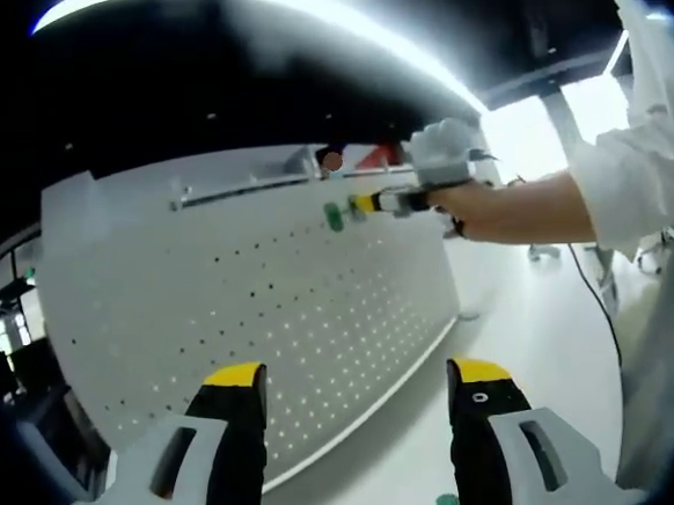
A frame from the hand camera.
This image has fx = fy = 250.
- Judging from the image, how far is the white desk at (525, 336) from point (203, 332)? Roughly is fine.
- 51 centimetres.
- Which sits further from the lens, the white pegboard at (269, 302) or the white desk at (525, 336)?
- The white desk.
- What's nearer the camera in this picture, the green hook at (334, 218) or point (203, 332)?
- Point (203, 332).
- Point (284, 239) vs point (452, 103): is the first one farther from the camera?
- Nope.
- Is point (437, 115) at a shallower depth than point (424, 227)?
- Nope.
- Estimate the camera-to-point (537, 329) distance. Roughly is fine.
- 34 centimetres.
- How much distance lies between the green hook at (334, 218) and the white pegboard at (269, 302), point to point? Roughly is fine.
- 16 centimetres.
